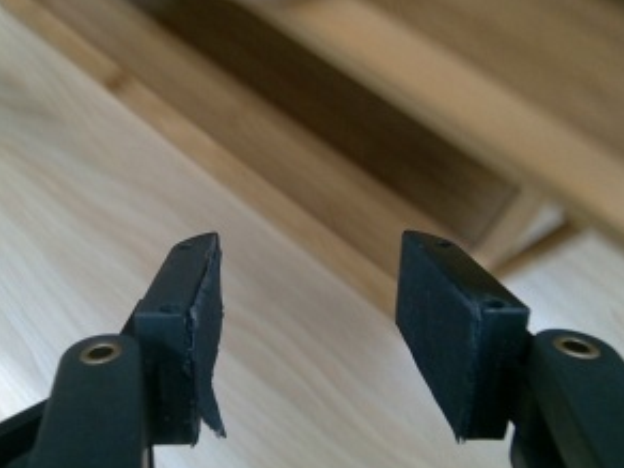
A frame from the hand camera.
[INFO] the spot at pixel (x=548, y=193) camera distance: 14 centimeters
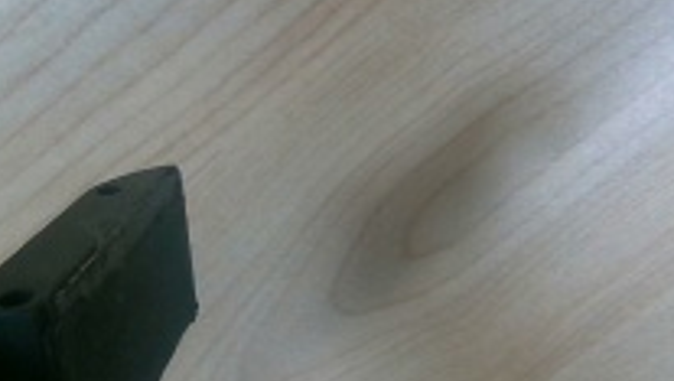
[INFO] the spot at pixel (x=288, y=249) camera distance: 16 centimeters
